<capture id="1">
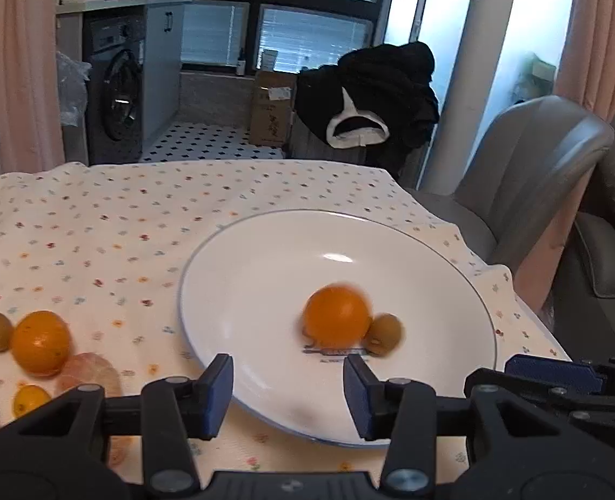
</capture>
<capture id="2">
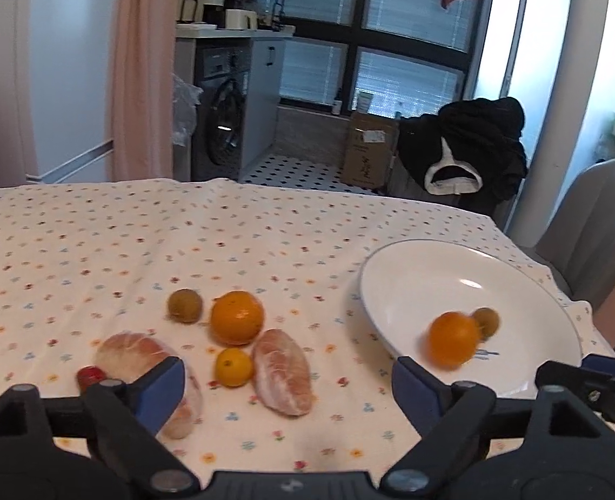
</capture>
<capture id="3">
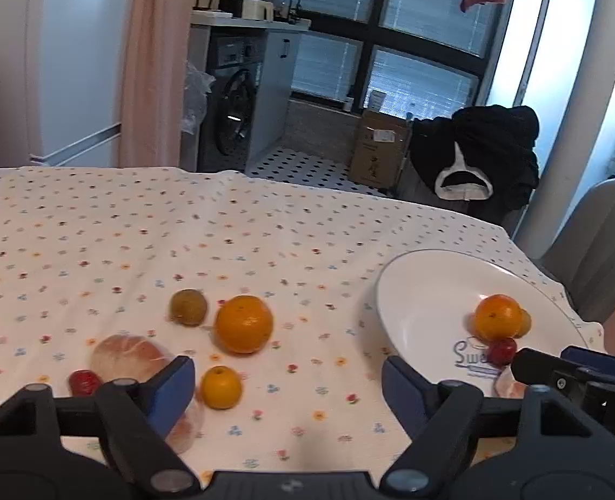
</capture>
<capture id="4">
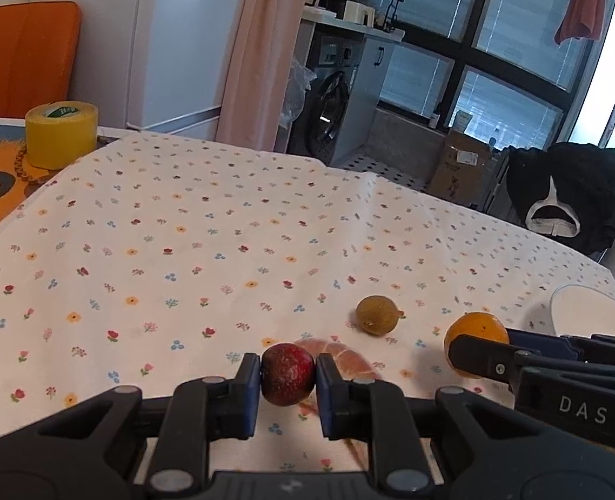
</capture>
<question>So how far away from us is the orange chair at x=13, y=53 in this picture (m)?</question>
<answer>Depth: 0.706 meters.</answer>
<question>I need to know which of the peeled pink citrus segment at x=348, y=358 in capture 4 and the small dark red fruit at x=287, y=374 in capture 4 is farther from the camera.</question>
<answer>That would be the peeled pink citrus segment.</answer>
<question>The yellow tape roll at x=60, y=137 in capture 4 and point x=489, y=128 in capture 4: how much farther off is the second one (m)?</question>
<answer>Looks like 2.182 meters.</answer>
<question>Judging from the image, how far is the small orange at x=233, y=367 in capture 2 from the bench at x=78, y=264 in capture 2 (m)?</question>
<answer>approx 0.199 meters</answer>
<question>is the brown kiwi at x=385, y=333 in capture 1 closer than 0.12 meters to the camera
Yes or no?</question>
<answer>No</answer>
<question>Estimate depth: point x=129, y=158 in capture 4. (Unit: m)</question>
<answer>That's 0.374 meters.</answer>
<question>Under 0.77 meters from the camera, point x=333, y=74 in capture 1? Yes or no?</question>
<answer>No</answer>
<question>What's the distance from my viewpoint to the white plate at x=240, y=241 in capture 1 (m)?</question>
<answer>Roughly 0.292 meters from the viewpoint.</answer>
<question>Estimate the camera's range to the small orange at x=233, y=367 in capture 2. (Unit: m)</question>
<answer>Approximately 0.247 meters.</answer>
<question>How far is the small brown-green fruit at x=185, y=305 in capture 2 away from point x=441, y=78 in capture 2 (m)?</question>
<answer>Around 2.738 meters.</answer>
